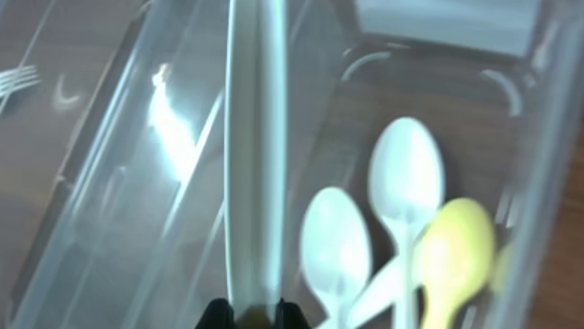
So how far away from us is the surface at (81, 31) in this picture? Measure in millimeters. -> 391 millimeters
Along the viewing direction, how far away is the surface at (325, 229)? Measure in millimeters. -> 268 millimeters
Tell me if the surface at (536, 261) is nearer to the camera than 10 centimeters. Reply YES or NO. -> NO
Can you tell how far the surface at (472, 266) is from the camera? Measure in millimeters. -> 241 millimeters
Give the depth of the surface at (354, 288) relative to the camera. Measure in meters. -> 0.260 meters
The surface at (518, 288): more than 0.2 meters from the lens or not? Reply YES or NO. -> YES
